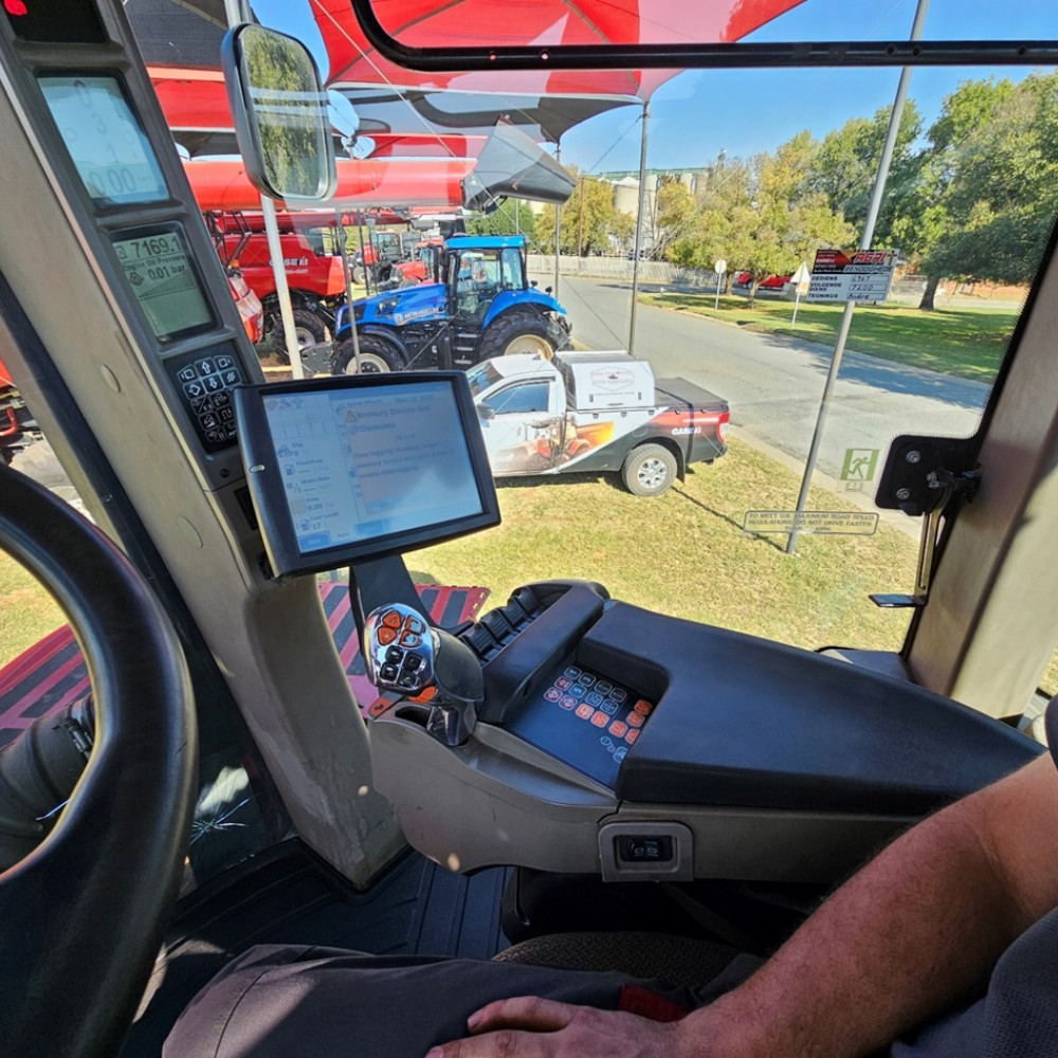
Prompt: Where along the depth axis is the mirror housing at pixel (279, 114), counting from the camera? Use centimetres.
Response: The camera is 160.1 centimetres from the mirror housing at pixel (279, 114).

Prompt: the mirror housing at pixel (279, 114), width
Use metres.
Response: About 0.208 metres across.

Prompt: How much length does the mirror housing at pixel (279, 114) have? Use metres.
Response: I'd put the mirror housing at pixel (279, 114) at 0.400 metres.

